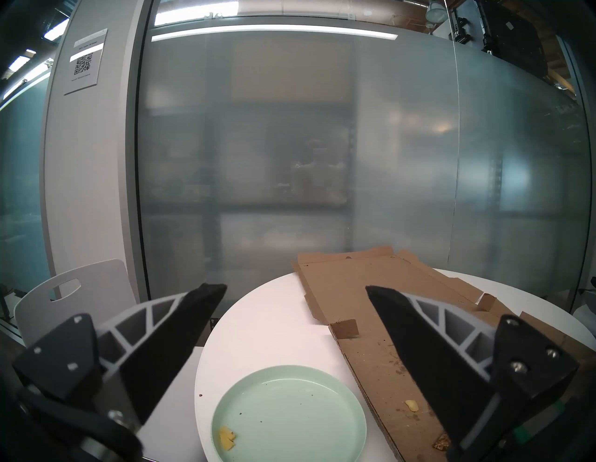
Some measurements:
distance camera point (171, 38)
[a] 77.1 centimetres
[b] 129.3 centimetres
a
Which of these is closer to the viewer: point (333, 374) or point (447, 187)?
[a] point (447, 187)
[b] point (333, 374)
b
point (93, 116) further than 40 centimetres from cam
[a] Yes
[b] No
a
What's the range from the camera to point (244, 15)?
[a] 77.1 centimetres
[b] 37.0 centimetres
a
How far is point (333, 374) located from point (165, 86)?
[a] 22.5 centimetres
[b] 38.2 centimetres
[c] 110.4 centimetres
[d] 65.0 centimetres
c
